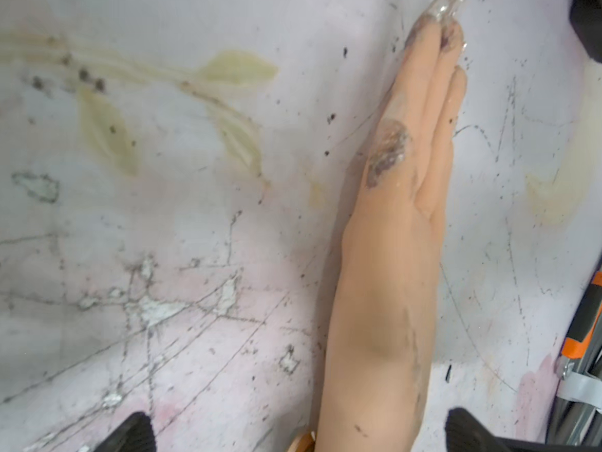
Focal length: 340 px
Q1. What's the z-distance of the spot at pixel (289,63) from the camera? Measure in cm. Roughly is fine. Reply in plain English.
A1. From the viewpoint of this photo, the spot at pixel (289,63) is 13 cm away.

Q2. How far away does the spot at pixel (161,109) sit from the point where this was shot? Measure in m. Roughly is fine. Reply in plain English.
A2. The camera sees the spot at pixel (161,109) at a depth of 0.11 m.

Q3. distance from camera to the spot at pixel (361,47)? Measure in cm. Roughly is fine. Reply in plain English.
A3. The spot at pixel (361,47) sits 15 cm from the camera.

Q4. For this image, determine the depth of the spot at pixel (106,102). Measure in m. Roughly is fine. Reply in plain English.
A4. The camera sees the spot at pixel (106,102) at a depth of 0.10 m.

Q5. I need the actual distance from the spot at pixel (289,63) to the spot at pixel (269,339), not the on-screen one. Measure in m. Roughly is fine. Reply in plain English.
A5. The straight-line distance between the spot at pixel (289,63) and the spot at pixel (269,339) is 0.10 m.

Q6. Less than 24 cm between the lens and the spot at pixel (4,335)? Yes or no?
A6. Yes.

